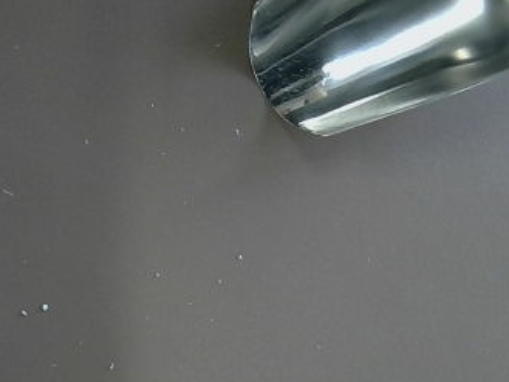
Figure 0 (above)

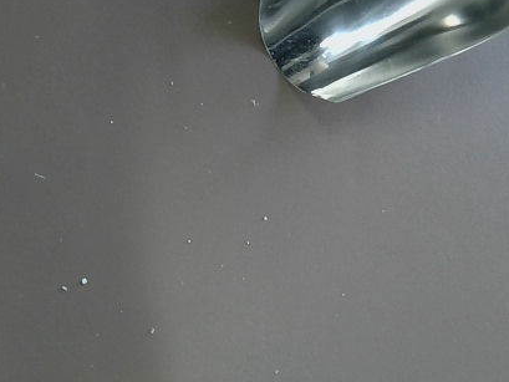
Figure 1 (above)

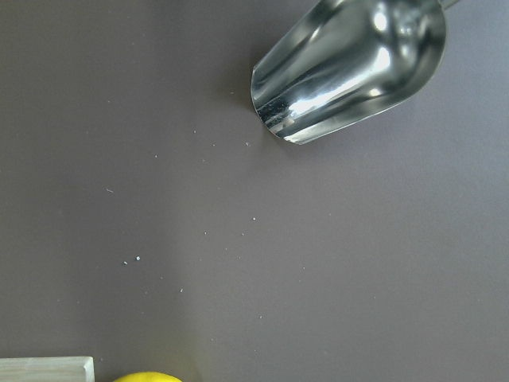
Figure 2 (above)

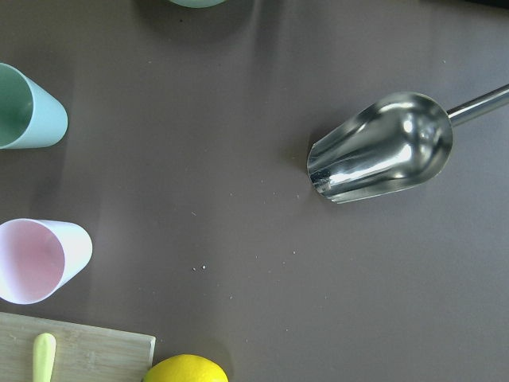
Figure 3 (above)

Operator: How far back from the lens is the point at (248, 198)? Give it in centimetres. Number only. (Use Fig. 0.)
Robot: 36.2
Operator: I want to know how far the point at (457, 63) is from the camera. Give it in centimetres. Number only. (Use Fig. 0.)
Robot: 33.5
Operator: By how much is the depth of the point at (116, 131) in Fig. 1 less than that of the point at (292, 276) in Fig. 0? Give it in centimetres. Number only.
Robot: 5.9
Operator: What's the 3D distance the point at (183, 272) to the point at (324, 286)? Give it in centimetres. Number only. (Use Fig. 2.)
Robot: 12.3
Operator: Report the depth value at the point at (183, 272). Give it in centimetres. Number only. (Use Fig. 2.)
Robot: 31.3
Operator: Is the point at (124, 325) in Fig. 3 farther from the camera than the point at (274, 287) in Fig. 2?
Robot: yes
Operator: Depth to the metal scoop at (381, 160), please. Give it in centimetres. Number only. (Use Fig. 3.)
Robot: 38.8
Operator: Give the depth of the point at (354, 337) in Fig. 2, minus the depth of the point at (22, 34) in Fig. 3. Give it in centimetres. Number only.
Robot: -7.9
